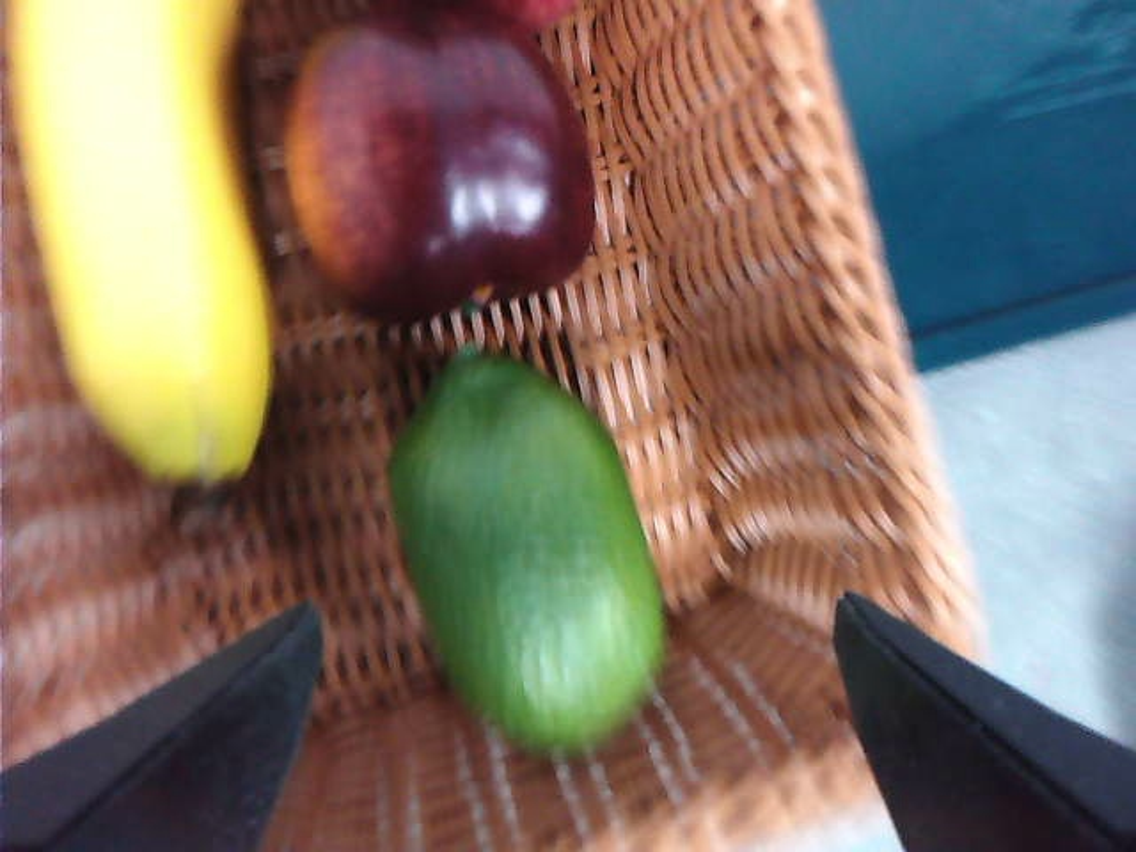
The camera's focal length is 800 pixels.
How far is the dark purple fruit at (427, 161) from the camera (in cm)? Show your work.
Actual size ≈ 6.1 cm
Endpoints: (290, 195), (581, 124)
Size in the image = √((581 − 290)² + (195 − 124)²) = 300 px
Depth = focal length × actual size ÷ size in the image = 800 × 6.1 ÷ 300 = 16.3 cm
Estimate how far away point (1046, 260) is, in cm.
24.0
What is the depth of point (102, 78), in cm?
16.2
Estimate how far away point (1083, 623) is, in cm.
23.8
